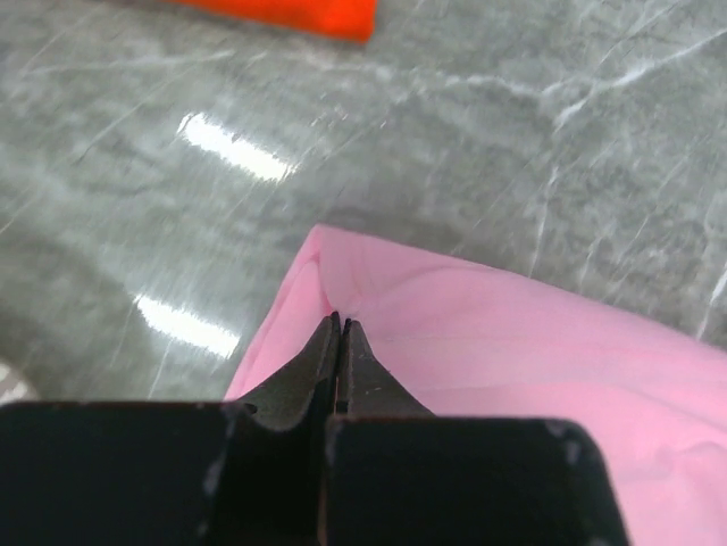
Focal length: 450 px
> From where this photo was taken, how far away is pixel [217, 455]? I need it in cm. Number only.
3.4
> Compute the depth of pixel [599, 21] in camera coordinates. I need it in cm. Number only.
22.8
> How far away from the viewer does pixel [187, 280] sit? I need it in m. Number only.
0.221
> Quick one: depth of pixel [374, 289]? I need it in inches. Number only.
9.2
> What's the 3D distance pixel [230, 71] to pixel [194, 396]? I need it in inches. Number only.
6.4
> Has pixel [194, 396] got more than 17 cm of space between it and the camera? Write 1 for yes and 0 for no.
1
